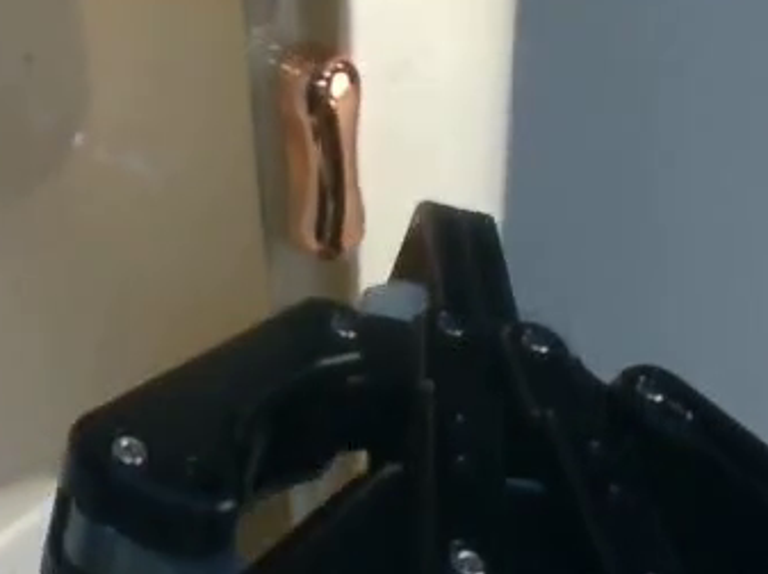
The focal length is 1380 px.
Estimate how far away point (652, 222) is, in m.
1.162
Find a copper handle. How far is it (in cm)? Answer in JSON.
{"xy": [315, 78], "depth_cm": 25.8}
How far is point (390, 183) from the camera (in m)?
0.287
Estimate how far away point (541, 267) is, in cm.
122.7
